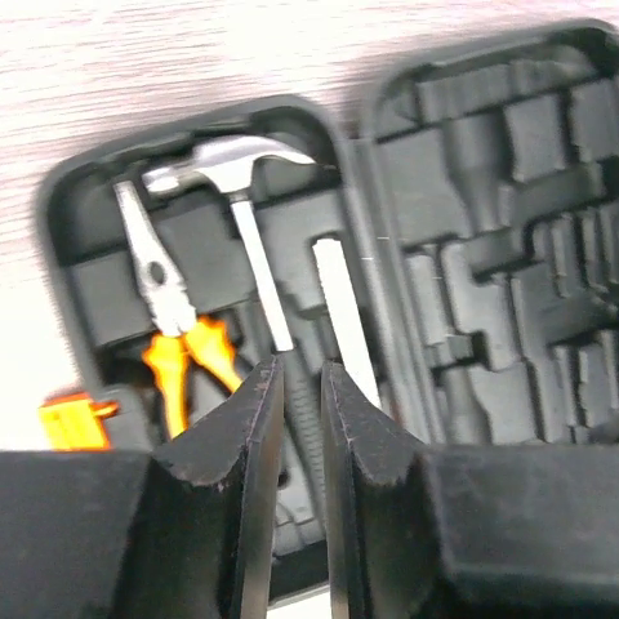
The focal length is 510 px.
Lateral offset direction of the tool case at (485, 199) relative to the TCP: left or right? Right.
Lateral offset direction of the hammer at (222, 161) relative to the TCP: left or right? Left.
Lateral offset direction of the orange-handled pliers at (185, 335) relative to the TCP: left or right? Left.
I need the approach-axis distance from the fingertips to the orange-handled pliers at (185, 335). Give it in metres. 0.063 m.
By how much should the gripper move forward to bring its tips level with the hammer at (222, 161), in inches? 4.5 in.
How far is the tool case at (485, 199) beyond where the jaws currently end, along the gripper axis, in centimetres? 13.3 cm.
